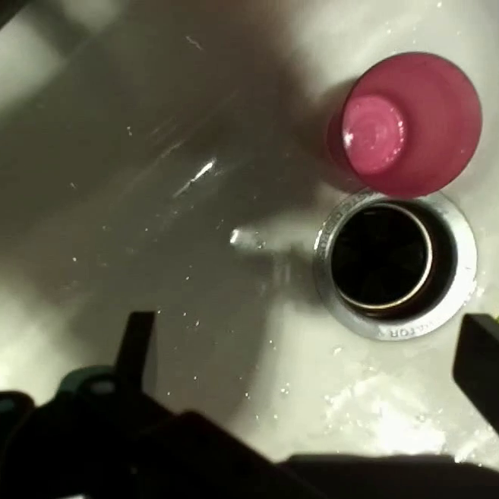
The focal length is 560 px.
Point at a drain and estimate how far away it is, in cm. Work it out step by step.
Location: (394, 245)
Edge pixels: (315, 264), (475, 268)
Apparent size = sqrt((475 - 315)^2 + (268 - 264)^2) = 160 px
Real size: about 11.0 cm
Depth = focal length * real size / apparent size = 560 * 11.0 / 160 = 38.5 cm
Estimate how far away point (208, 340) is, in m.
0.400
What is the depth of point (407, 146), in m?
0.375
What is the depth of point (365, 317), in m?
0.392
